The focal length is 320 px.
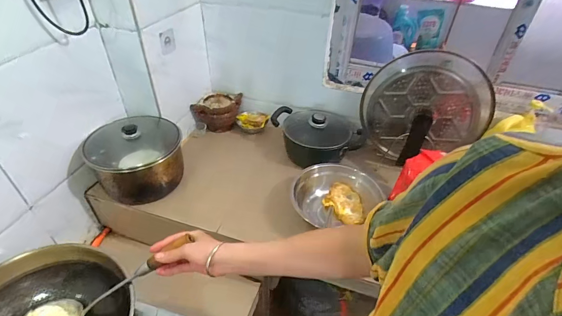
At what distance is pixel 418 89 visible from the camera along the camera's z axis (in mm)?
850

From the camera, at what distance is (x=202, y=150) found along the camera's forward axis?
41.91 inches

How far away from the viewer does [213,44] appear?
107.1 centimetres

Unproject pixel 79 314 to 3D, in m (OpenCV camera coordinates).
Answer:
(-0.387, 0.300, 0.614)

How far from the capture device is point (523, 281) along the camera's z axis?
0.613 feet

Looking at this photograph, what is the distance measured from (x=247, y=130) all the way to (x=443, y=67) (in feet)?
1.99

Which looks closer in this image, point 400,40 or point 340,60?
point 340,60

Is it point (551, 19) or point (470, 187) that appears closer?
point (470, 187)

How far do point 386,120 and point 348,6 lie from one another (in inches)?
12.83

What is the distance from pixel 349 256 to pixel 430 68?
0.57 metres

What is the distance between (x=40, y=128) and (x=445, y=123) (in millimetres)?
994

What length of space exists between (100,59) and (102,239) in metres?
0.50

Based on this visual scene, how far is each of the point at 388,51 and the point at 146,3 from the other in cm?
96.3

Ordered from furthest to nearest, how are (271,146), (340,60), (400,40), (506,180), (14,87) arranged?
(400,40) → (271,146) → (340,60) → (14,87) → (506,180)

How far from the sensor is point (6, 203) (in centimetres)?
71.1

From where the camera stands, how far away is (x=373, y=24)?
51.78 inches

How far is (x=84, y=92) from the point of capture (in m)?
0.79

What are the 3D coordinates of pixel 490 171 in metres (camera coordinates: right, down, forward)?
(0.146, 0.009, 0.225)

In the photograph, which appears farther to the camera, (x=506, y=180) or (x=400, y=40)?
(x=400, y=40)

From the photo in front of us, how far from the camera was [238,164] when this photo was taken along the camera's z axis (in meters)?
1.05

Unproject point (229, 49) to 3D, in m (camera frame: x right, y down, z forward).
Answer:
(-0.175, -0.371, 1.097)

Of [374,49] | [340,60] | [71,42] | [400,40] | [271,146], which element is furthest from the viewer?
[400,40]

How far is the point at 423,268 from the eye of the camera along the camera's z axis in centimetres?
24.8
